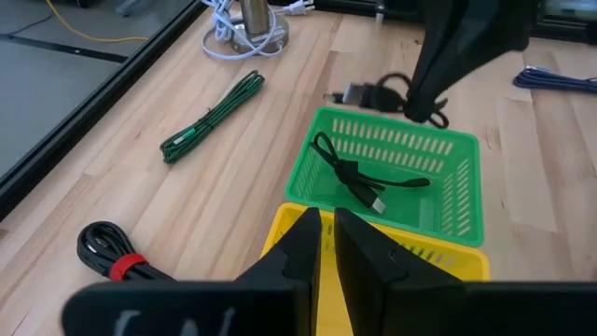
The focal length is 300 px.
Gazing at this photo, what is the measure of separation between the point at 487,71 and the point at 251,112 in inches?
13.19

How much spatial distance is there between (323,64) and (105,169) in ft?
1.013

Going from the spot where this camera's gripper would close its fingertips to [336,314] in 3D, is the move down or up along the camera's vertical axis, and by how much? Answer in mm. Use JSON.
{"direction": "down", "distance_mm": 95}

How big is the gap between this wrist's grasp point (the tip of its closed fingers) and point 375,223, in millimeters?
127

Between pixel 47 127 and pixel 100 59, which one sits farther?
pixel 100 59

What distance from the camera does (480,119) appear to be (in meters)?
0.368

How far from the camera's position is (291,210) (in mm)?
235

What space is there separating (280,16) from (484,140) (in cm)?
36.3

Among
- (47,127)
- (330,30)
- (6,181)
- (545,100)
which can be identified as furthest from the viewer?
(47,127)

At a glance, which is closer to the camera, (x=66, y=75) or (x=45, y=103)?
(x=45, y=103)

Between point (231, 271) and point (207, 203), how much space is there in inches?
2.97

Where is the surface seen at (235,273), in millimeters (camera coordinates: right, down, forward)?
(-57, 89, 261)

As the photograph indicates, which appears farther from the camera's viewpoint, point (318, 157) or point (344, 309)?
point (318, 157)

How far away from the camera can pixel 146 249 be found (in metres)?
0.275

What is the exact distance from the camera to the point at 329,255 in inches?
10.52

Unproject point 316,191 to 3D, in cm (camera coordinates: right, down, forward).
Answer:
(1.6, 2.1, 30.7)

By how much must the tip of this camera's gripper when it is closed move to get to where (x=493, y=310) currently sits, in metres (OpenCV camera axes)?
(0.013, -0.002, -0.074)

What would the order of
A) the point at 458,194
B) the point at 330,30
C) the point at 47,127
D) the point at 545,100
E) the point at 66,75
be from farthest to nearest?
the point at 66,75, the point at 47,127, the point at 330,30, the point at 545,100, the point at 458,194

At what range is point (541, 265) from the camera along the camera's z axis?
0.261 meters

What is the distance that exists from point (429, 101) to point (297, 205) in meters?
0.122

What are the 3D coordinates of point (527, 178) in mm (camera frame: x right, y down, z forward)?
(238, 8, 315)

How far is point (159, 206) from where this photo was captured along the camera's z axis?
0.989ft

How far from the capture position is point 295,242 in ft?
0.253

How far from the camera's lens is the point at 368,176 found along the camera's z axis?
0.300 m

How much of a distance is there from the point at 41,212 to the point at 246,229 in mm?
210

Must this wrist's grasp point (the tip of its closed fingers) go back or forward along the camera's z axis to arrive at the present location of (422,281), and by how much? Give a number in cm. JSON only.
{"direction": "back", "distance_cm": 5.2}

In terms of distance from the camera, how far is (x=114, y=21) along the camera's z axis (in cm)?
219.5
